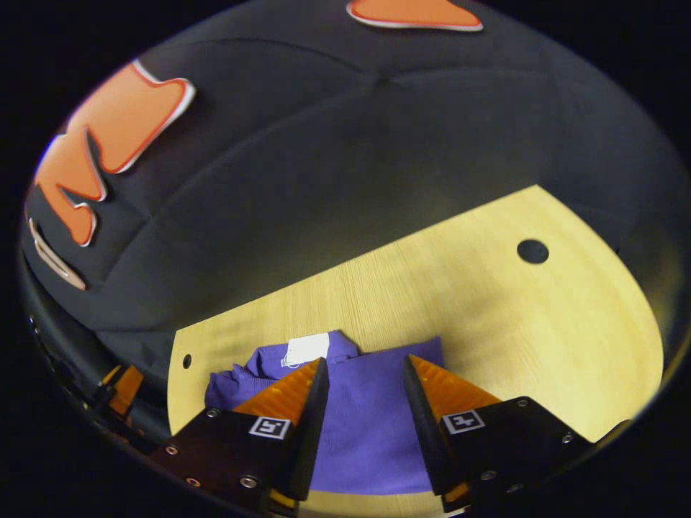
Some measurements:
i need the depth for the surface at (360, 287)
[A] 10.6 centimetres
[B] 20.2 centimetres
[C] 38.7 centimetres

C

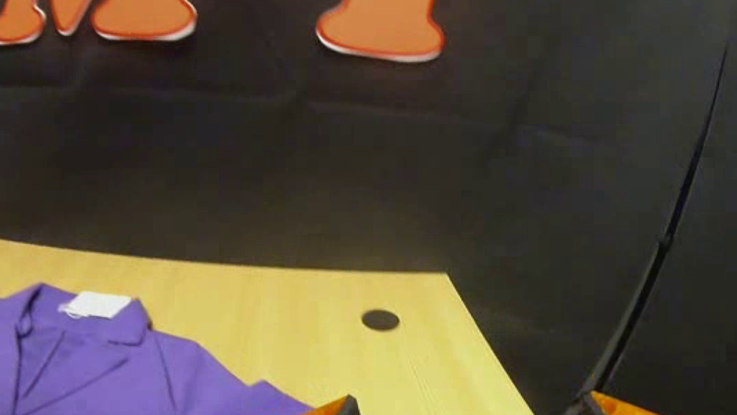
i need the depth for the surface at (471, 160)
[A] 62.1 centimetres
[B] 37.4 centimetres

A

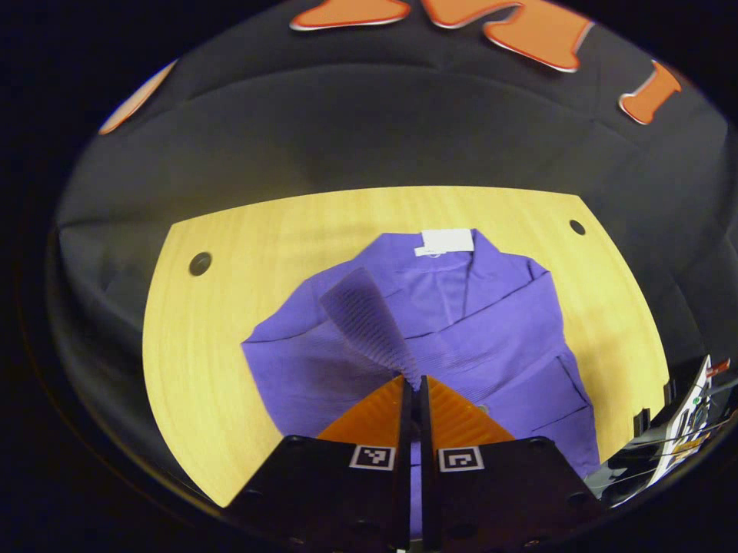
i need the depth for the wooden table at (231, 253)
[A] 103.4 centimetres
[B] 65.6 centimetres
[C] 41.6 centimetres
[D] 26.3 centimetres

C

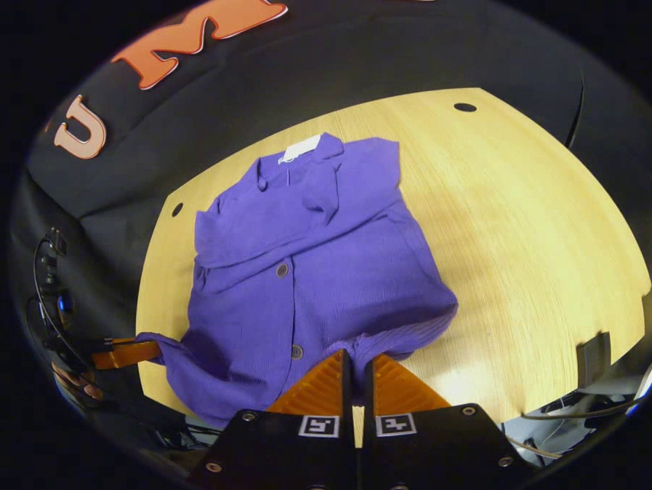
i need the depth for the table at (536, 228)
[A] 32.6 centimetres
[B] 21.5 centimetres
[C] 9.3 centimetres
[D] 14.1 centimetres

B

